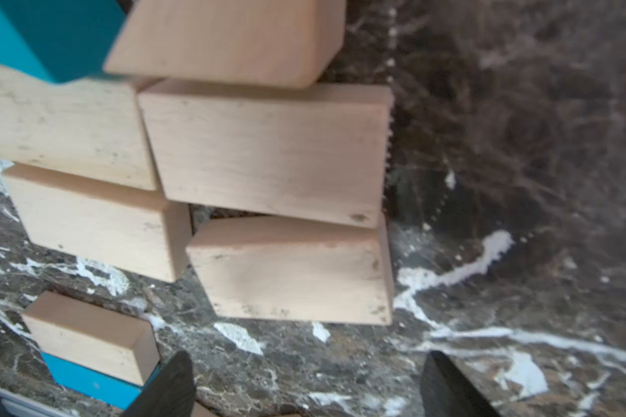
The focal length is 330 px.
**Please state the horizontal and vertical adjustment that aligns the gripper's axis with the light-wood rectangular block located at [278, 268].**
9 millimetres left and 23 millimetres up

**the tan block located at [80, 332] less than 60 millimetres from the end effector fingertips**
no

**How far forward until the jaws are level with the light-wood rectangular block located at [278, 268]?**
roughly 14 millimetres

